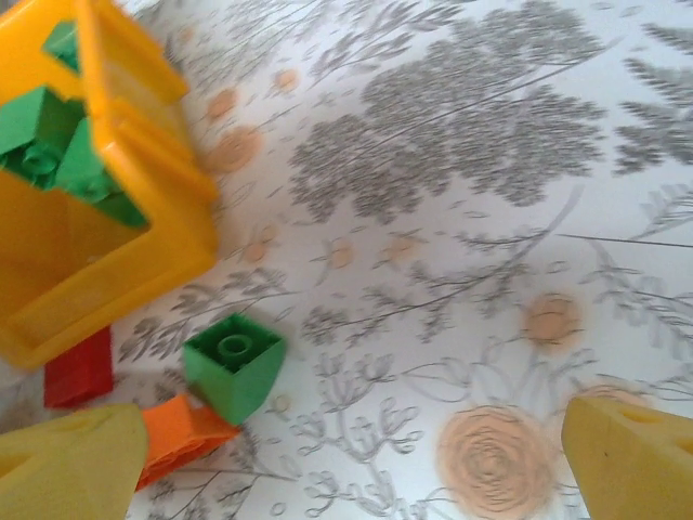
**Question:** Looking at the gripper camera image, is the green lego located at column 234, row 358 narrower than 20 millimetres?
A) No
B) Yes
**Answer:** A) No

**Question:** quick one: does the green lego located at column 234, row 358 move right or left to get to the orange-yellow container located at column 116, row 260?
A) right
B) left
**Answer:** B) left

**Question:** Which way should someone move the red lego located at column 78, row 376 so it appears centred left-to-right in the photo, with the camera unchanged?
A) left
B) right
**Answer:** B) right

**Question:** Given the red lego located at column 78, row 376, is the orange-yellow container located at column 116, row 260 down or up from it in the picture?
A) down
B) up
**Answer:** B) up

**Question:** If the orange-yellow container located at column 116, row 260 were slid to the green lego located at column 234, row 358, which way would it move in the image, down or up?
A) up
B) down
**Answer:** B) down

